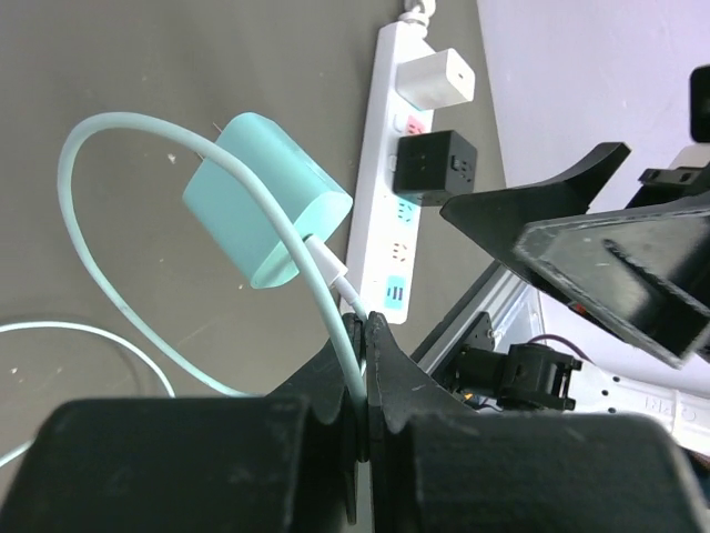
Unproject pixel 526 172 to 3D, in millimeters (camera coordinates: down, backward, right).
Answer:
(-161, -736, 282)

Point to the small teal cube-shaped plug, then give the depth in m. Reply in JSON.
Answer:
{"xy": [295, 176], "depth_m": 0.134}

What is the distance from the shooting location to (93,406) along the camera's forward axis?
34 millimetres

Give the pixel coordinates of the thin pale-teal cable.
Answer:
(323, 267)

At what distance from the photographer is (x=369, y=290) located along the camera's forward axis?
41.4 cm

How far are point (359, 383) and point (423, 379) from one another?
0.013 m

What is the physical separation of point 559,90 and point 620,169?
0.149 meters

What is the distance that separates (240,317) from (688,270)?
28.6 cm

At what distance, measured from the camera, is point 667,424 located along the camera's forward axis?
1.477ft

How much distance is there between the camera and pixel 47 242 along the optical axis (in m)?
0.243

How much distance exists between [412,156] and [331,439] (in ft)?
1.302

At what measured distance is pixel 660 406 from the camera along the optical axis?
1.523 ft

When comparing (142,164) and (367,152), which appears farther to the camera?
(367,152)

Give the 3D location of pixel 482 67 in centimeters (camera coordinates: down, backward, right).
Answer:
(-28.9, -62.3, 17.6)

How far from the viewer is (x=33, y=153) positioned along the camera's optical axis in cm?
23.6

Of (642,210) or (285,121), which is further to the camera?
(285,121)

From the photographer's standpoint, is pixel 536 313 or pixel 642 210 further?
pixel 536 313

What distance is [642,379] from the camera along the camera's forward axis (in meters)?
0.726

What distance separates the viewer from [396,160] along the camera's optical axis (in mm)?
430
